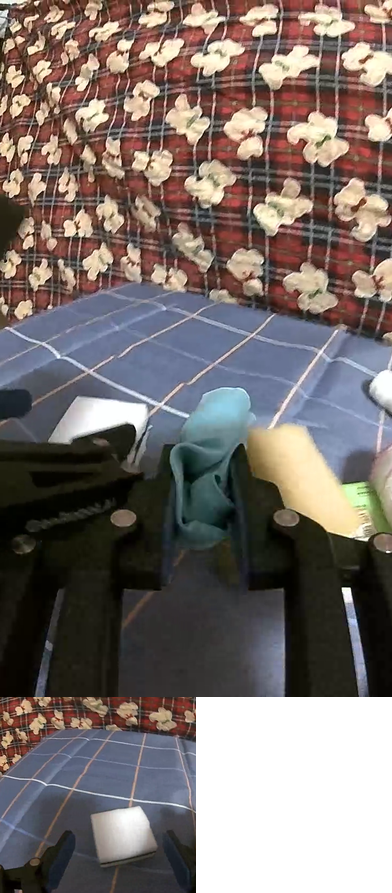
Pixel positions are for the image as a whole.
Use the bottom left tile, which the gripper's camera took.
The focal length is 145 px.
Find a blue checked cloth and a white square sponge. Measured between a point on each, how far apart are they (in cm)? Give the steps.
Blue checked cloth: pixel (99, 780), depth ≈ 23.2 cm
White square sponge: pixel (123, 835), depth ≈ 13.3 cm
Offset across the image ≈ 7.2 cm
Depth offset = 23.2 - 13.3 = 9.9 cm
Distance = sqrt(offset across the image^2 + depth offset^2) = sqrt(7.2^2 + 9.9^2) = 12.2 cm
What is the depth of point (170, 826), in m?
0.17
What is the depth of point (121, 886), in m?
0.12
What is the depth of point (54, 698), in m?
0.35
